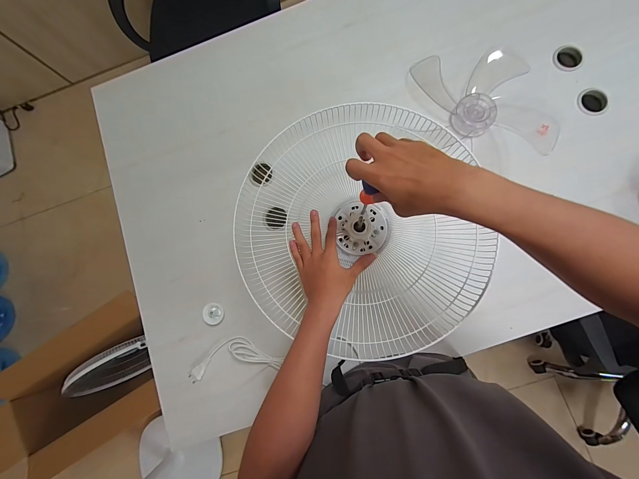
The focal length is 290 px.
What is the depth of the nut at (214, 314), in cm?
68.4
